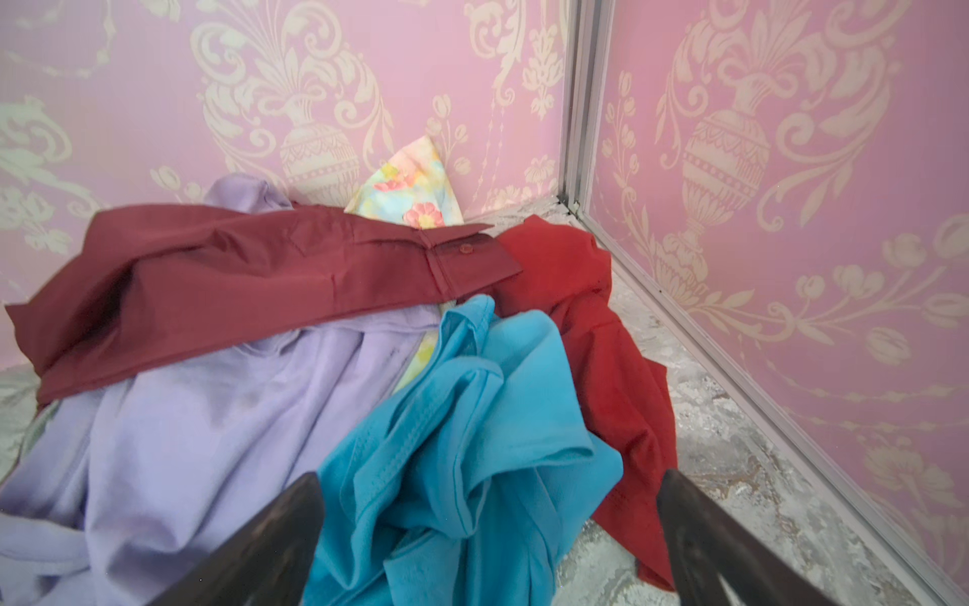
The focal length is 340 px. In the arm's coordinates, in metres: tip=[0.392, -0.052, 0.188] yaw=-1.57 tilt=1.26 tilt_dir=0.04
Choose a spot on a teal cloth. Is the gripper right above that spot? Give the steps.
Teal cloth: at (472, 409)
Going straight down, the gripper lands at: (509, 565)
Offset right in the picture ≈ -0.009 m
Offset up in the picture ≈ 0.043 m
Picture right, in the arm's axes = (cos(yaw), sin(yaw)) = (cos(-1.57), sin(-1.57)) = (0.001, -1.000)
Picture up, in the arm's axes = (-sin(yaw), cos(yaw)) = (1.000, 0.001)
Move = offset right × picture right + offset up × picture up = -0.009 × (0.001, -1.000) + 0.043 × (1.000, 0.001) = (0.043, 0.009) m
Goal = tip + move = (0.392, -0.052) + (0.043, 0.009) = (0.435, -0.043) m
Distance to move = √(0.043² + 0.009²) = 0.044 m
Lined up (within 0.02 m)? 0.044 ≥ 0.02, so no
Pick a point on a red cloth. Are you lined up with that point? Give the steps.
Red cloth: at (592, 325)
Going straight down, the gripper lands at: (509, 565)
Offset right in the picture ≈ 0.069 m
Offset up in the picture ≈ 0.130 m
Picture right, in the arm's axes = (cos(yaw), sin(yaw)) = (cos(-1.57), sin(-1.57)) = (0.001, -1.000)
Picture up, in the arm's axes = (-sin(yaw), cos(yaw)) = (1.000, 0.001)
Move = offset right × picture right + offset up × picture up = 0.069 × (0.001, -1.000) + 0.130 × (1.000, 0.001) = (0.130, -0.069) m
Goal = tip + move = (0.392, -0.052) + (0.130, -0.069) = (0.522, -0.121) m
Distance to move = √(0.130² + (-0.069)²) = 0.147 m
Lined up (within 0.02 m)? 0.147 ≥ 0.02, so no
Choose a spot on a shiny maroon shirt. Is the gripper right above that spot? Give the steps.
Shiny maroon shirt: at (235, 273)
Going straight down, the gripper lands at: (509, 565)
Offset right in the picture ≈ -0.162 m
Offset up in the picture ≈ 0.132 m
Picture right, in the arm's axes = (cos(yaw), sin(yaw)) = (cos(-1.57), sin(-1.57)) = (0.001, -1.000)
Picture up, in the arm's axes = (-sin(yaw), cos(yaw)) = (1.000, 0.001)
Move = offset right × picture right + offset up × picture up = -0.162 × (0.001, -1.000) + 0.132 × (1.000, 0.001) = (0.132, 0.162) m
Goal = tip + move = (0.392, -0.052) + (0.132, 0.162) = (0.524, 0.110) m
Distance to move = √(0.132² + 0.162²) = 0.209 m
Lined up (within 0.02 m)? 0.209 ≥ 0.02, so no
